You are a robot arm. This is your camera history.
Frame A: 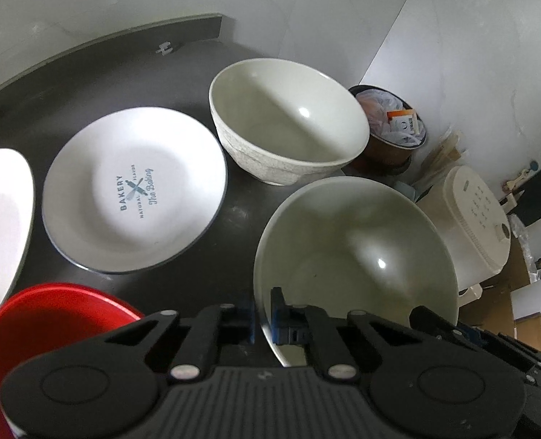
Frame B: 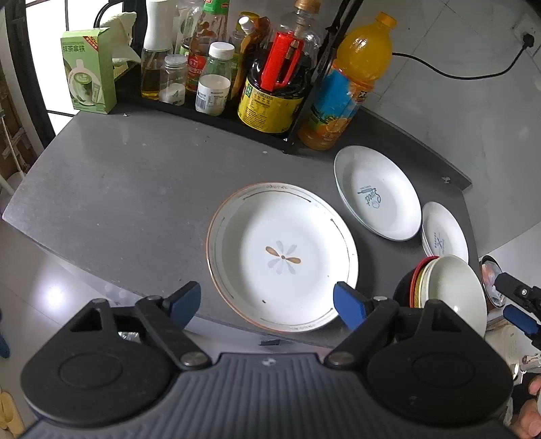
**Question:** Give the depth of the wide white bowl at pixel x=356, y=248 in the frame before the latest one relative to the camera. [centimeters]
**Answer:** 21.2 cm

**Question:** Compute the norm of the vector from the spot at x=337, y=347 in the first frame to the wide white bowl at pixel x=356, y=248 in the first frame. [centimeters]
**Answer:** 15.2 cm

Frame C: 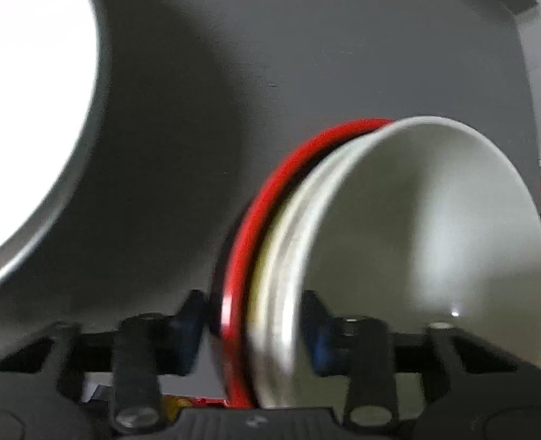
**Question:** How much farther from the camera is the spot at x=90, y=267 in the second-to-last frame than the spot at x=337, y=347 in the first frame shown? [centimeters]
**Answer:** 18.6 cm

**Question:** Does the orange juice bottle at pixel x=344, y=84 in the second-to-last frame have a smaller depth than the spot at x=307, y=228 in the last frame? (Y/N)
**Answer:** N

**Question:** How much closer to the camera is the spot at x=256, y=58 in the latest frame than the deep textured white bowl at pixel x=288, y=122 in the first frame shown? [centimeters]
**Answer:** 7.0 cm

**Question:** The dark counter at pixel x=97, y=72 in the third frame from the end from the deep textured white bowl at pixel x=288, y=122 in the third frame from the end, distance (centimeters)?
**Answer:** 30.2 cm

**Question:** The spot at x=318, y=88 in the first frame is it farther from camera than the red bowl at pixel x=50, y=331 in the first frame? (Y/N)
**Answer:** Y

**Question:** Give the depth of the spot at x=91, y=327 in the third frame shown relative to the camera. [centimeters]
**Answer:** 17.2 cm

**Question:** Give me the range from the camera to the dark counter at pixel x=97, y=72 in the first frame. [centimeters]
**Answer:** 29.8 cm

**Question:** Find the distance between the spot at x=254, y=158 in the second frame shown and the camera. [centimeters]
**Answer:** 40.7 cm

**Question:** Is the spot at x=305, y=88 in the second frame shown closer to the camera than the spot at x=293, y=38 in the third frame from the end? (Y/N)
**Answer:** Y

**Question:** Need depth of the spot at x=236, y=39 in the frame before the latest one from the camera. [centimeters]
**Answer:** 31.5 cm

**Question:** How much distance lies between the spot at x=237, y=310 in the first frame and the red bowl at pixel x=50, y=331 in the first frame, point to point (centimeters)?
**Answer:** 14.4 cm

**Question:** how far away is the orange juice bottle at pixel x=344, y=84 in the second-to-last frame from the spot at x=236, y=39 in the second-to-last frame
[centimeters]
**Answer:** 18.5 cm

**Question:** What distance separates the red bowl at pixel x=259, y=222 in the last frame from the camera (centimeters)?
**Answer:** 13.5 cm

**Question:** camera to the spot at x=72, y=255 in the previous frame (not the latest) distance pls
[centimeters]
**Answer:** 25.2 cm

